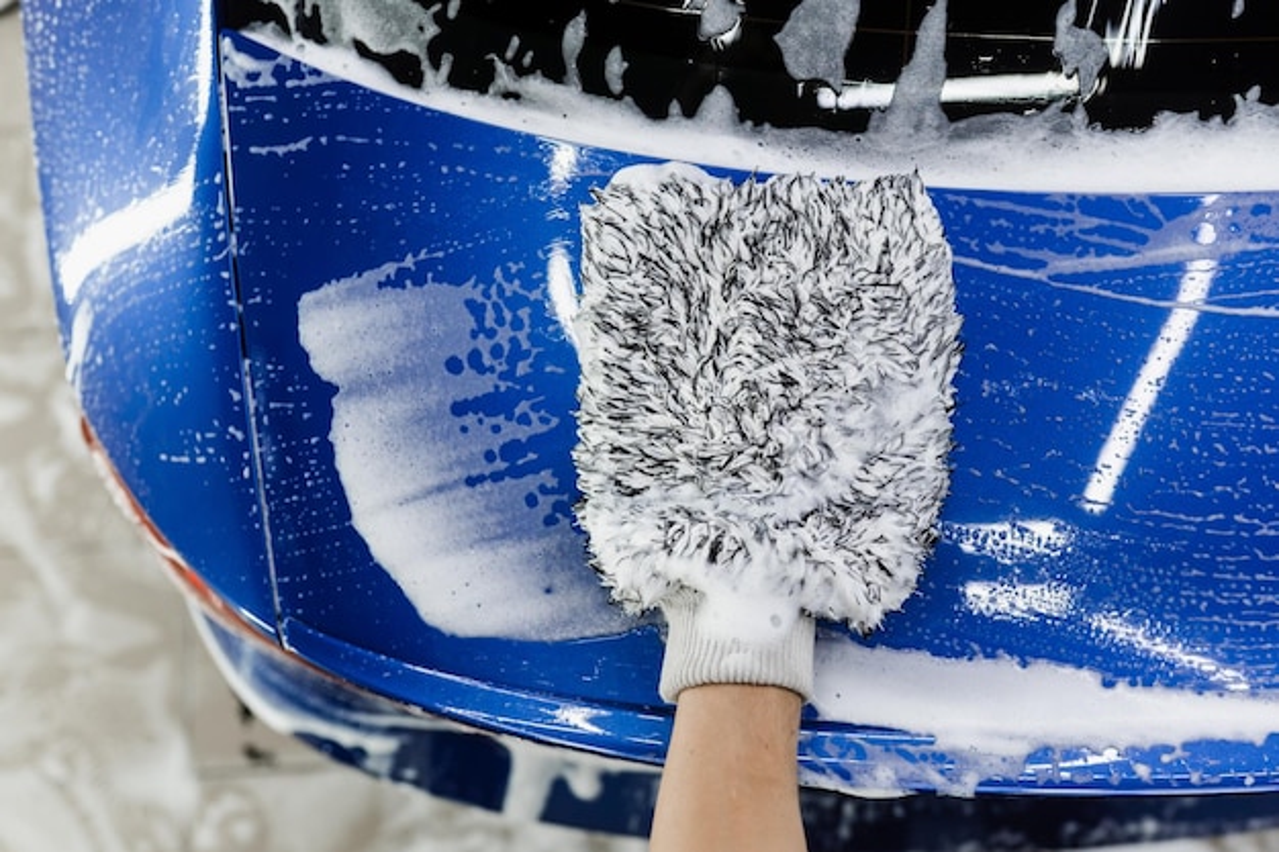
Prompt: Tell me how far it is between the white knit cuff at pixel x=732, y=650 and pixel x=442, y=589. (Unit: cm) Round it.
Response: I'd say 17 cm.

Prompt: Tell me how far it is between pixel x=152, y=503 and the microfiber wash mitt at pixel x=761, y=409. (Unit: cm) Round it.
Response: I'd say 36 cm.

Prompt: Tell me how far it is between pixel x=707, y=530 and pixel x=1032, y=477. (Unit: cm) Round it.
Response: I'd say 19 cm.

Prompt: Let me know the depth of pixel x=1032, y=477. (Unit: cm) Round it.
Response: It's roughly 94 cm from the lens.

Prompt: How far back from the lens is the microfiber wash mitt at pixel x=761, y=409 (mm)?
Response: Maybe 876 mm.

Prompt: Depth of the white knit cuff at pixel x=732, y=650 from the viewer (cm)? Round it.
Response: Roughly 87 cm.

